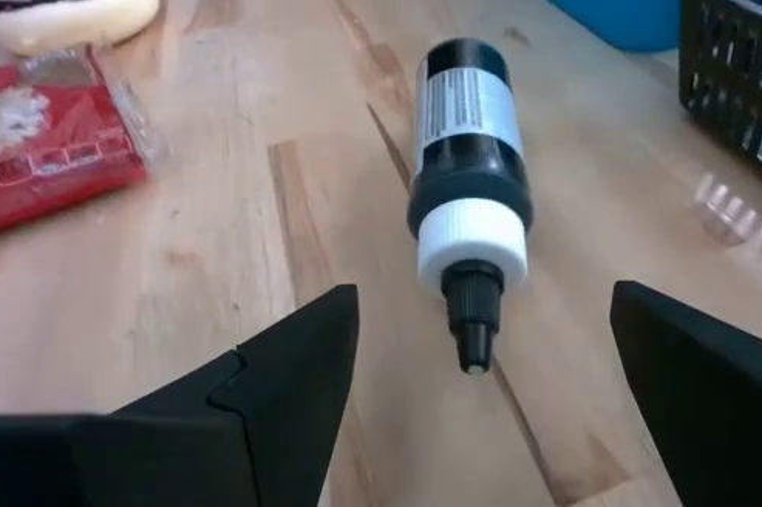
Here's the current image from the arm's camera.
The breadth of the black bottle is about 3 cm.
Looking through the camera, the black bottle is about 13 cm away.
